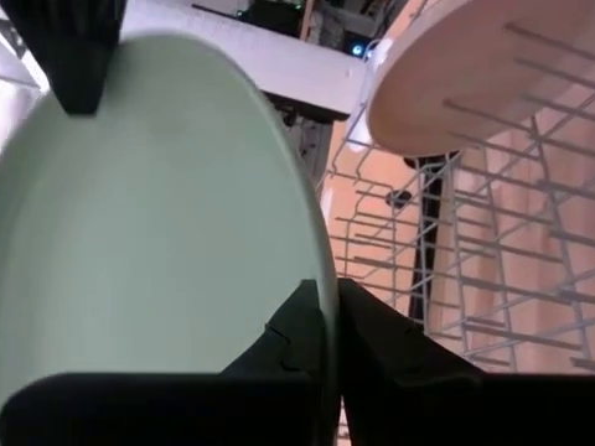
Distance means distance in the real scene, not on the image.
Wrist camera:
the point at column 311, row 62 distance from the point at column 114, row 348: 37 inches
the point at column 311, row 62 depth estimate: 39 inches
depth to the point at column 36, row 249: 7 inches
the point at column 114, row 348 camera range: 6 inches
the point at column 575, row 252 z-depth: 14 inches
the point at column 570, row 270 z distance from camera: 14 inches
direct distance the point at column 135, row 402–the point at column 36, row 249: 7 inches
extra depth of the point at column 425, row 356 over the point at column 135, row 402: 1 inch
